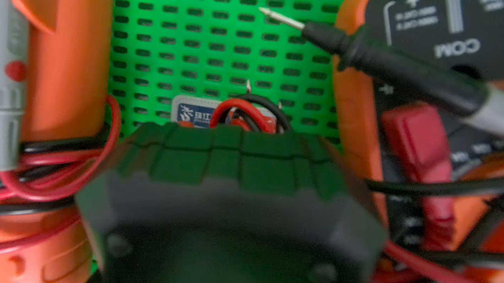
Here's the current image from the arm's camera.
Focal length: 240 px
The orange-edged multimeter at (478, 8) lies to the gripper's right.
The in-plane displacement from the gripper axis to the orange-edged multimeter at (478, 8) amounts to 0.070 meters to the right and 0.083 meters up.
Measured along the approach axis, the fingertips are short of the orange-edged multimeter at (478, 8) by 0.010 meters.
